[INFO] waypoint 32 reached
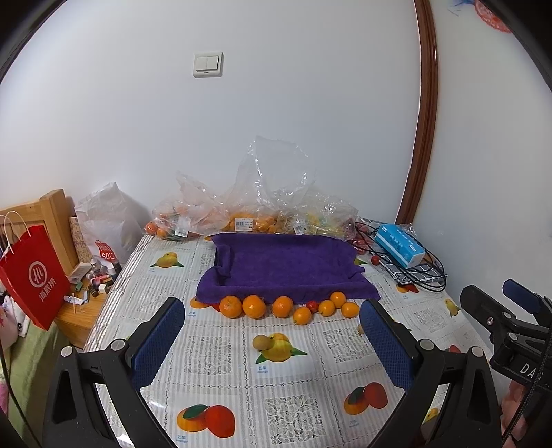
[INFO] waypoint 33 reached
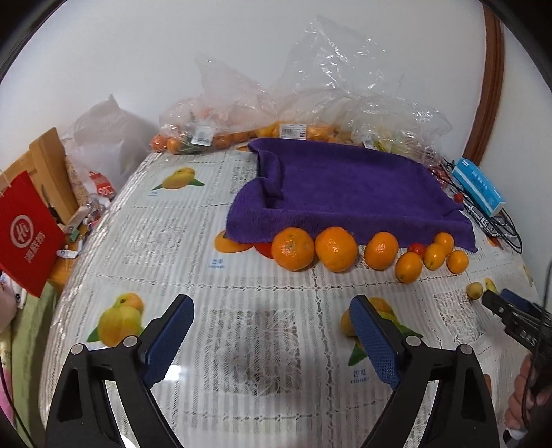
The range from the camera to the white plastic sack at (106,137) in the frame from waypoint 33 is 33.2 cm.
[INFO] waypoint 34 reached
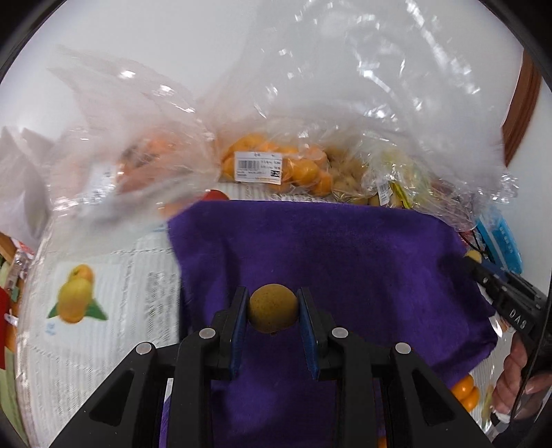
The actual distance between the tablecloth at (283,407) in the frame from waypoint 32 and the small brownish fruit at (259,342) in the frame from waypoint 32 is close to 11.5 cm.
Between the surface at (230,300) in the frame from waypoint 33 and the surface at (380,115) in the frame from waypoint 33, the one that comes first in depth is the surface at (230,300) in the frame from waypoint 33.
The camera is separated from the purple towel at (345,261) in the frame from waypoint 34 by 20.4 cm.
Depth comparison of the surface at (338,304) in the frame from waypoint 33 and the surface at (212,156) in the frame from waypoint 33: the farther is the surface at (212,156) in the frame from waypoint 33.
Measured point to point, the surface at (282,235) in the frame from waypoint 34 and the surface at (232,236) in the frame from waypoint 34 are 4.7 cm apart.
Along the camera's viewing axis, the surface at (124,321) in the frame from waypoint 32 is 31.0 cm out.
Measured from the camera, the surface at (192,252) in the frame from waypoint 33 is 21.7 cm away.
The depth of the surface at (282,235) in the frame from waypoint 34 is 20.2 cm.
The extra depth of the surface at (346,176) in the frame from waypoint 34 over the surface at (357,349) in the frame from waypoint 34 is 17.0 cm.
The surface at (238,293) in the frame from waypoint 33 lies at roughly 18.9 cm from the camera.
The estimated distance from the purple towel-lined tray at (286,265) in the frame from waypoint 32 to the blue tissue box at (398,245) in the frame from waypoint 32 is 33.9 cm.
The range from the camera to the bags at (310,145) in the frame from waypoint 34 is 20.3 cm.
